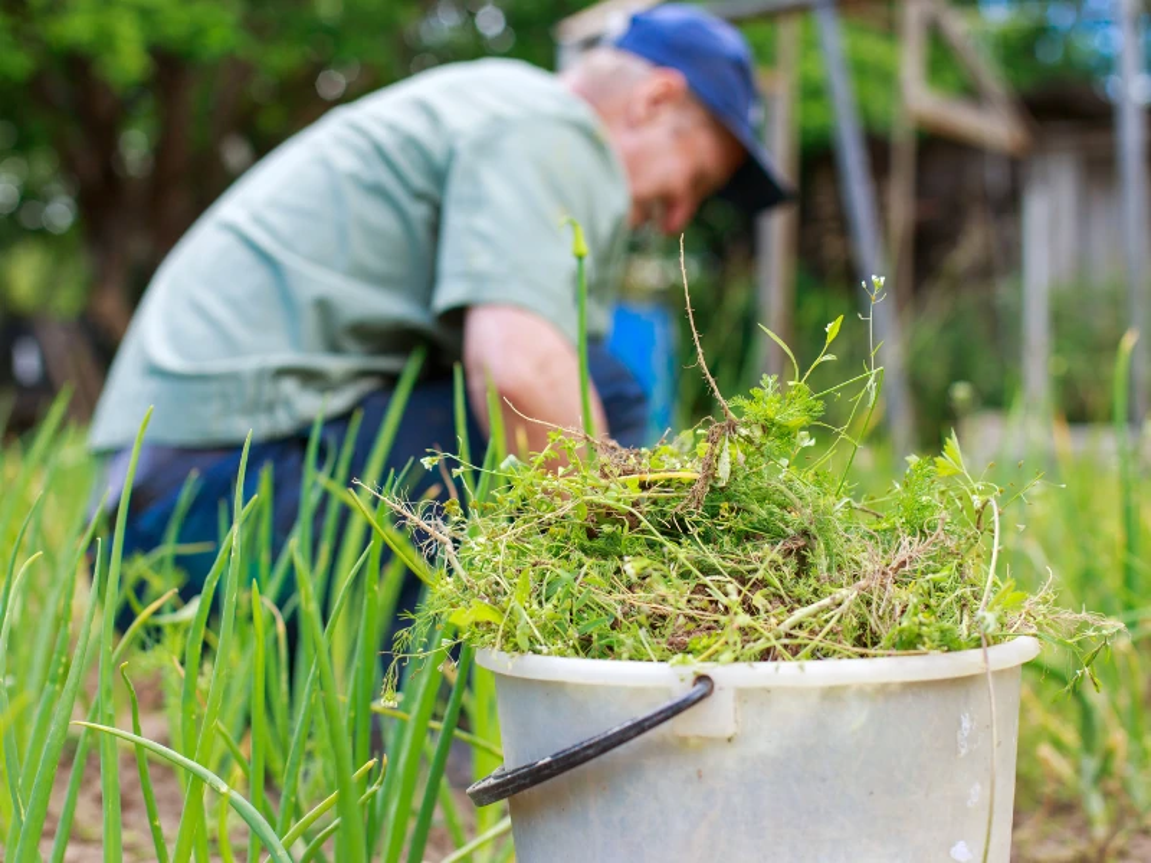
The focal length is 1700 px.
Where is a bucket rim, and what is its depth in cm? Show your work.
Location: (766, 670)
Opposite edges: (485, 666), (1038, 653)
Size in the image = sqrt((1038 - 485)^2 + (666 - 653)^2) = 553 px
Physical size ≈ 28.7 cm
Distance = focal length * physical size / size in the image = 1700 * 28.7 / 553 = 88.2 cm
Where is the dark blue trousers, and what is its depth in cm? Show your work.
Location: (334, 432)
Opposite edges: (127, 527), (636, 384)
Size in the image = sqrt((636 - 127)^2 + (527 - 384)^2) = 529 px
Physical size ≈ 53.1 cm
Distance = focal length * physical size / size in the image = 1700 * 53.1 / 529 = 170.6 cm
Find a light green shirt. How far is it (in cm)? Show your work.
Location: (371, 253)
Opposite edges: (91, 430), (600, 128)
Size in the image = sqrt((600 - 91)^2 + (430 - 128)^2) = 592 px
Physical size ≈ 61.0 cm
Distance = focal length * physical size / size in the image = 1700 * 61.0 / 592 = 175.2 cm
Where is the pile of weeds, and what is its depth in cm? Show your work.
Location: (734, 544)
Opposite edges: (412, 532), (1114, 624)
Size in the image = sqrt((1114 - 412)^2 + (624 - 532)^2) = 708 px
Physical size ≈ 39.5 cm
Distance = focal length * physical size / size in the image = 1700 * 39.5 / 708 = 94.8 cm
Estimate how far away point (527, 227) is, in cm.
163.3
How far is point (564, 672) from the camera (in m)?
0.898
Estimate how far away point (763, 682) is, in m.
0.876
